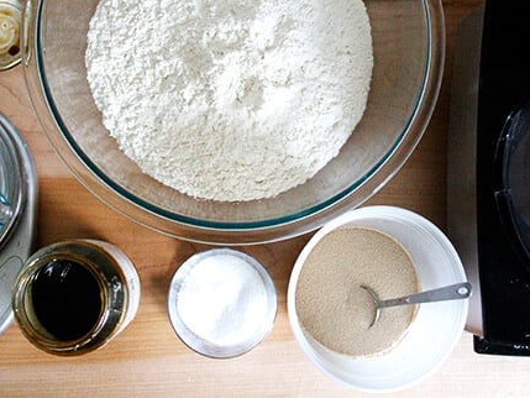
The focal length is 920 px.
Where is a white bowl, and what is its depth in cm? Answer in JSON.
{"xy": [426, 320], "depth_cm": 70.4}
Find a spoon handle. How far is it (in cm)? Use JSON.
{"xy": [430, 296], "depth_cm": 67.6}
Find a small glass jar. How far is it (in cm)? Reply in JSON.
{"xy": [75, 296], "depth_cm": 68.6}
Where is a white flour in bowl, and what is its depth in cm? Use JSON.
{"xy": [231, 59], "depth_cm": 67.5}
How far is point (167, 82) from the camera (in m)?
0.688
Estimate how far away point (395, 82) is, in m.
0.720
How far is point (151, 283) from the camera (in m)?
0.729
